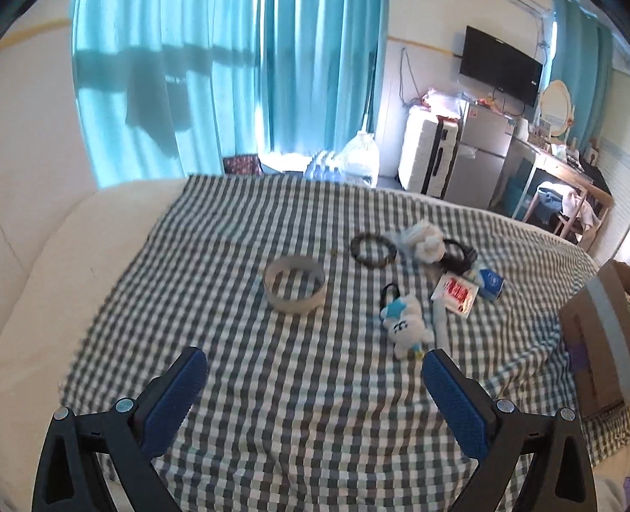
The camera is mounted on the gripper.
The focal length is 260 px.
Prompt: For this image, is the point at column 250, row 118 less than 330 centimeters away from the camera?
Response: Yes.

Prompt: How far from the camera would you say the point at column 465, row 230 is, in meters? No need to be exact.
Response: 0.45 meters from the camera.

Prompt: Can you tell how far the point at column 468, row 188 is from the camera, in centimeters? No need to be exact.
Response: Maybe 161 centimeters.

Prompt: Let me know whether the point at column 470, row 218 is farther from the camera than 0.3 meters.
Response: Yes.

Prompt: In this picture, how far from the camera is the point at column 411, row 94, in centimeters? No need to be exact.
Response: 160 centimeters.

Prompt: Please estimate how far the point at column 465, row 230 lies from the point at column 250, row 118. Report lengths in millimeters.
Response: About 1819 millimeters, straight-line.

